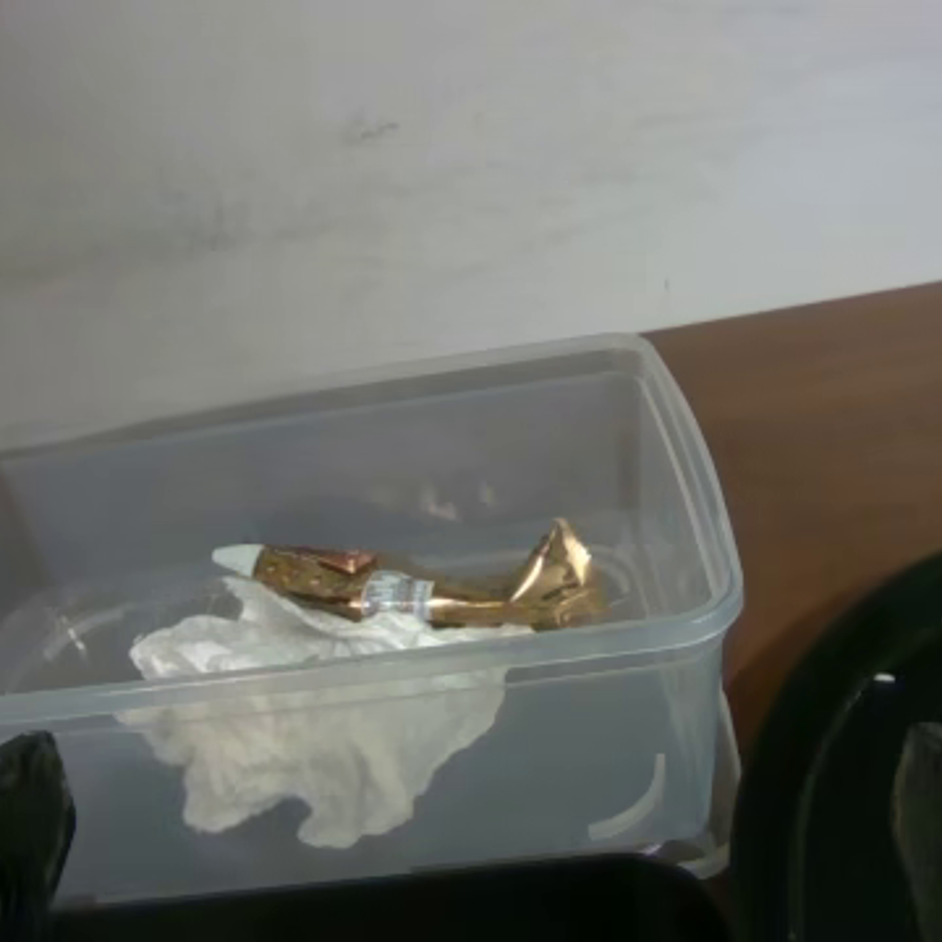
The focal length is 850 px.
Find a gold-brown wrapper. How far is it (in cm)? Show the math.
Pixel: (349, 584)
Opposite edges: (294, 599), (593, 570)
Size in the image = sqrt((593 - 294)^2 + (599 - 570)^2) = 300 px
Actual size ≈ 12.8 cm
Distance from the camera = focal length * actual size / size in the image = 850 * 12.8 / 300 = 36.3 cm
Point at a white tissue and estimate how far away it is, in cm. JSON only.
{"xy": [344, 749], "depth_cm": 23.2}
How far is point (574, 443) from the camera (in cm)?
38.0
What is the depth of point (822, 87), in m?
0.54
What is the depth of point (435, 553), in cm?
41.3
